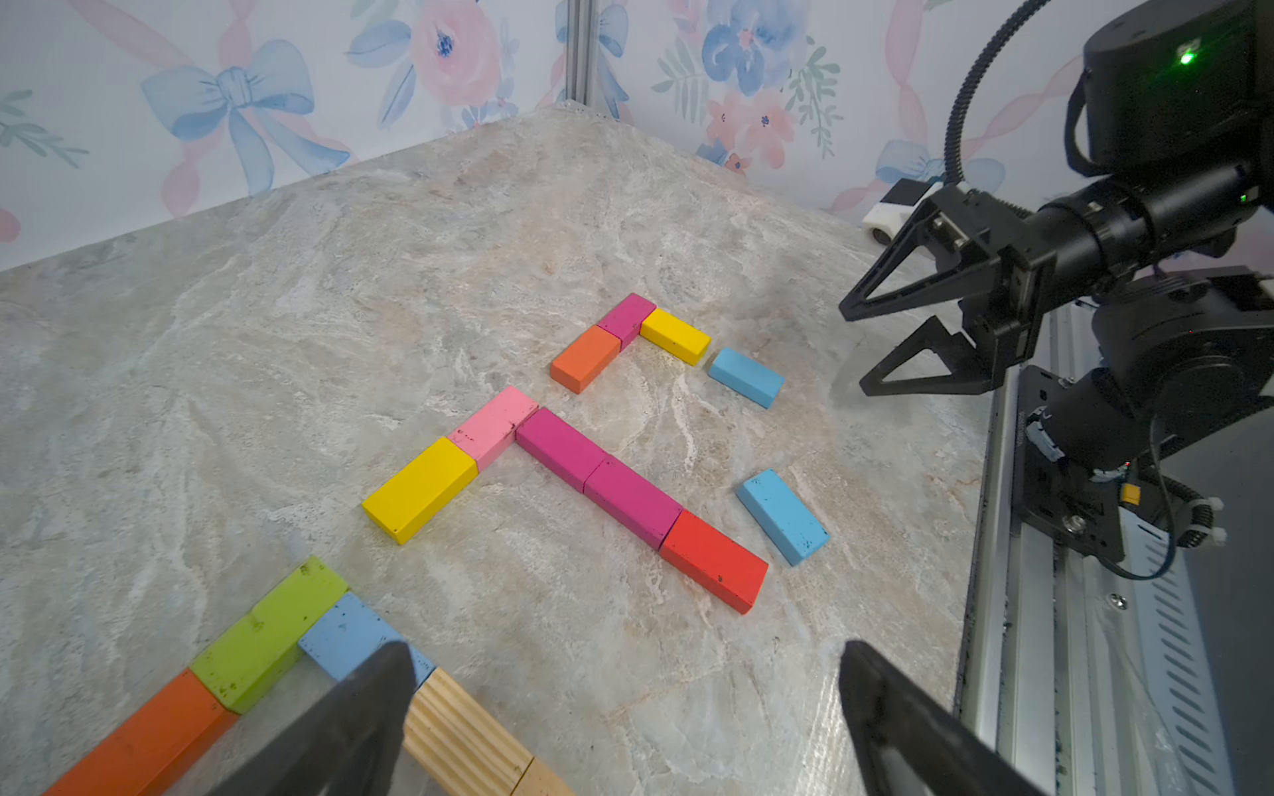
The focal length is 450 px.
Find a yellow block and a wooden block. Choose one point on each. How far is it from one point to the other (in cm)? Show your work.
Yellow block: at (405, 504), depth ~ 26.1 cm
Wooden block: at (458, 741), depth ~ 19.8 cm
Difference across the image ~ 10.2 cm
Depth difference = 26.1 - 19.8 = 6.3 cm
Straight-line distance = sqrt(difference across the image**2 + depth difference**2) = sqrt(10.2**2 + 6.3**2) = 12.0 cm
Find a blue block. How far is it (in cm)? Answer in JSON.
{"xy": [798, 534], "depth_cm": 28.6}
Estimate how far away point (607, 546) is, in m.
0.278
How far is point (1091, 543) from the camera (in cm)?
31.7
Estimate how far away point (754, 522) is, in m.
0.303
